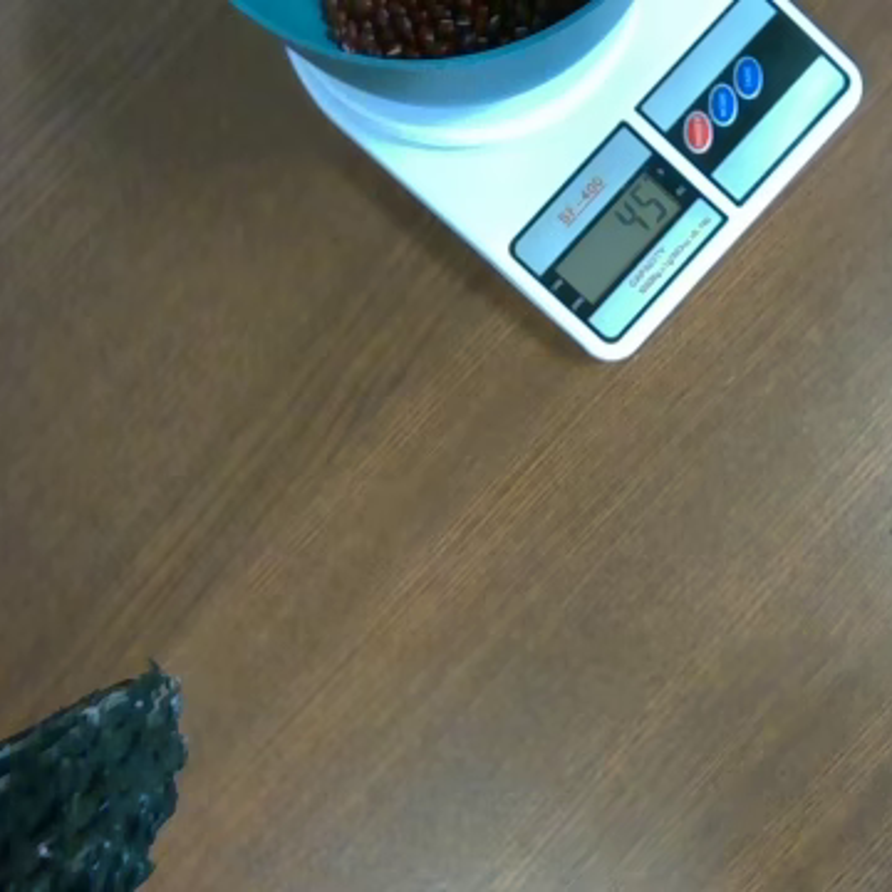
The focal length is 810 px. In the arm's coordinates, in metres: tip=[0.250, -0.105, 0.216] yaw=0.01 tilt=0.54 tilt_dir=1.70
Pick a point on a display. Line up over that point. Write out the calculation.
Display: at (645, 211)
Spot straight below the gripper: (603, 578)
Offset right in the image ≈ 0.015 m
Offset up in the image ≈ 0.142 m
Image right, in the arm's axes = (cos(yaw), sin(yaw)) = (cos(0.01), sin(0.01)) = (1.000, 0.010)
Image up, in the arm's axes = (-sin(yaw), cos(yaw)) = (-0.010, 1.000)
Move = offset right * image right + offset up * image up = 0.015 * (1.000, 0.010) + 0.142 * (-0.010, 1.000) = (0.014, 0.142) m
Goal = tip + move = (0.250, -0.105) + (0.014, 0.142) = (0.264, 0.037) m
Length of the move = sqrt(0.014^2 + 0.142^2) = 0.143 m
Already lined up (within 0.02 m)? 0.143 >= 0.02, so no
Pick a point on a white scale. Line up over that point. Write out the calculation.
White scale: at (600, 177)
Spot straight below the gripper: (603, 578)
Offset right in the image ≈ -0.001 m
Offset up in the image ≈ 0.155 m
Image right, in the arm's axes = (cos(yaw), sin(yaw)) = (cos(0.01), sin(0.01)) = (1.000, 0.010)
Image up, in the arm's axes = (-sin(yaw), cos(yaw)) = (-0.010, 1.000)
Move = offset right * image right + offset up * image up = -0.001 * (1.000, 0.010) + 0.155 * (-0.010, 1.000) = (-0.003, 0.155) m
Goal = tip + move = (0.250, -0.105) + (-0.003, 0.155) = (0.247, 0.050) m
Length of the move = sqrt((-0.003)^2 + 0.155^2) = 0.155 m
Already lined up (within 0.02 m)? 0.155 >= 0.02, so no
